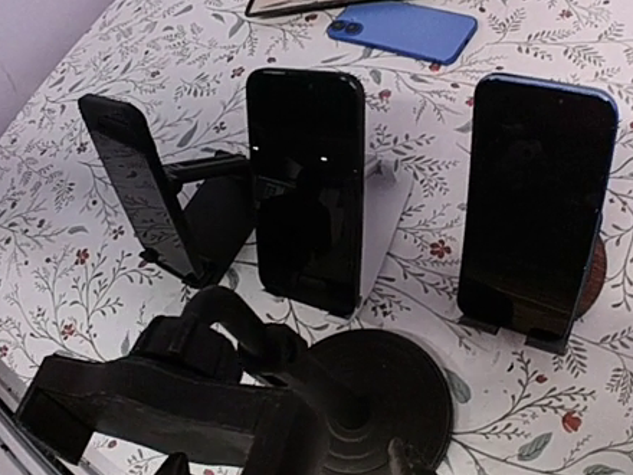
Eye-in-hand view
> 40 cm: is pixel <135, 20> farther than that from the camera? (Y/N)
Y
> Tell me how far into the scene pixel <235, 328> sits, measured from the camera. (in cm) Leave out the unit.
14.7
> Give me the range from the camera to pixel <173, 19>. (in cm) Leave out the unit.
61.3
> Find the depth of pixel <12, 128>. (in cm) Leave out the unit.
62.8
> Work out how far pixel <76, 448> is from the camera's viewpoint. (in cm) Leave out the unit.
11.5
